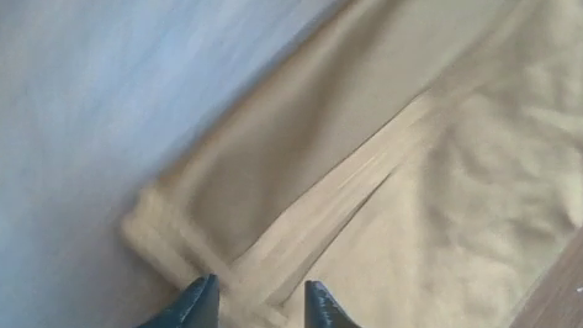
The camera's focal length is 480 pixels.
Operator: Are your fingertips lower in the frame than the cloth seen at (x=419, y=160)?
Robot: yes
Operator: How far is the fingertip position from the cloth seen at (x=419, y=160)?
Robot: about 11.6 centimetres
